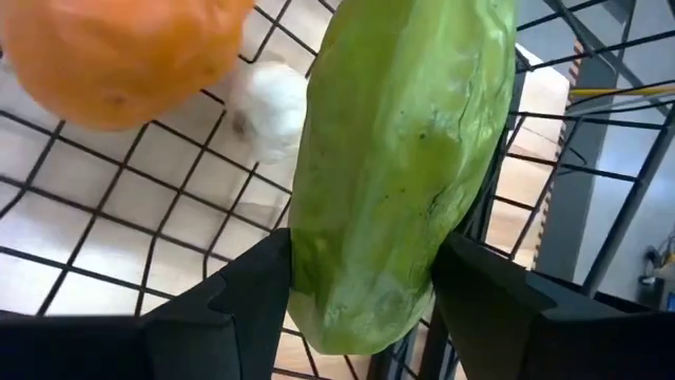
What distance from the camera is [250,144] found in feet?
0.63

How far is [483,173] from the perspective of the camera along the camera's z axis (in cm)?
8.6

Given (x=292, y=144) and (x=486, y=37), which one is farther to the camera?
(x=292, y=144)

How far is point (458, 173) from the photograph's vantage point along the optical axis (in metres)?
0.08

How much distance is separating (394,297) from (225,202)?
0.13 metres

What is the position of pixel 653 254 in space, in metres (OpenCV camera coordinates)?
(1.990, 0.422, 2.124)

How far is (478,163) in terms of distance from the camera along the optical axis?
0.08m

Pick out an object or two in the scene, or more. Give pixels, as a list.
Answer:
- orange fruit (115, 52)

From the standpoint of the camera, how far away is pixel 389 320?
0.10 metres

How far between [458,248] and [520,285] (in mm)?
21

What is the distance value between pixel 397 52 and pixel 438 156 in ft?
0.08

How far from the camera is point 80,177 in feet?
0.52

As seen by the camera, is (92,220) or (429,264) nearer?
(429,264)

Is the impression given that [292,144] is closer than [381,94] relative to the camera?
No

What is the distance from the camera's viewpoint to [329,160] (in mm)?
82

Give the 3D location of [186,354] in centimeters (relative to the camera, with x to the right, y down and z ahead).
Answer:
(-1.9, 2.1, 4.4)

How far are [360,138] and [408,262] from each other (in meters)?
0.04

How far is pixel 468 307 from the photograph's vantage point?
80 millimetres
